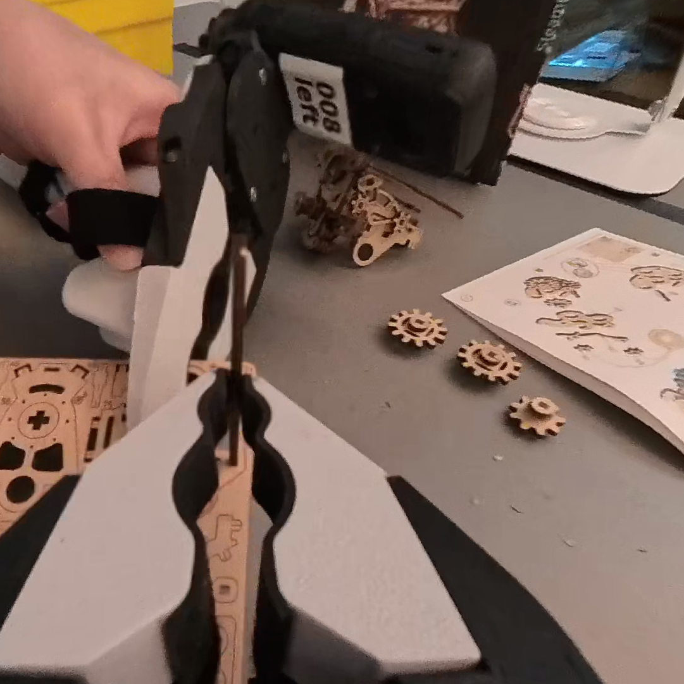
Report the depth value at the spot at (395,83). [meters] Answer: 0.205 m
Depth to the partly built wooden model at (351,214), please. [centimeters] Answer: 30.8 cm
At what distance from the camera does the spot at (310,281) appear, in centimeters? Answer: 31.5 cm
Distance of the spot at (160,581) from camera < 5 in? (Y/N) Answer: Y
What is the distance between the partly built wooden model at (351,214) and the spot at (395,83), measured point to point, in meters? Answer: 0.106 m
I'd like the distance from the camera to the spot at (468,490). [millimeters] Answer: 217 mm
